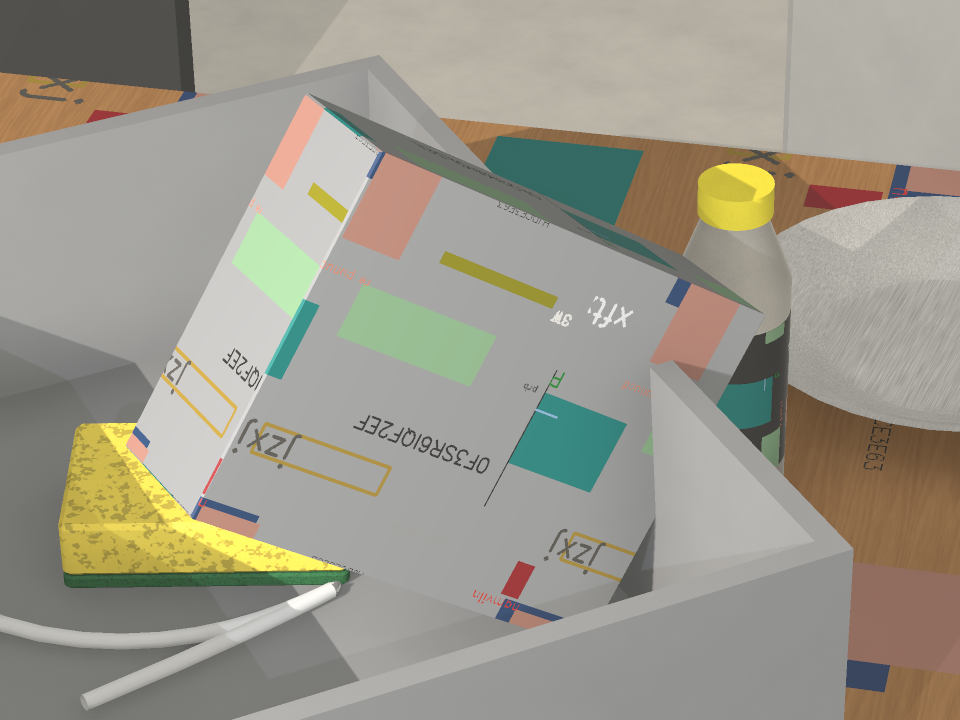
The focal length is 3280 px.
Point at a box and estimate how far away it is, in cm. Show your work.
Pixel: (432, 375)
Endpoints: (214, 272), (654, 498)
Span in pixels = sqrt((654 - 214)^2 + (498 - 272)^2) = 495 px
Physical span ≈ 19.1 cm
Distance = focal length * physical span / span in pixels = 3280 * 19.1 / 495 = 126.6 cm
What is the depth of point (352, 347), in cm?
114.4
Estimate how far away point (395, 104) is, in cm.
138.7
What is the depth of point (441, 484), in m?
1.186
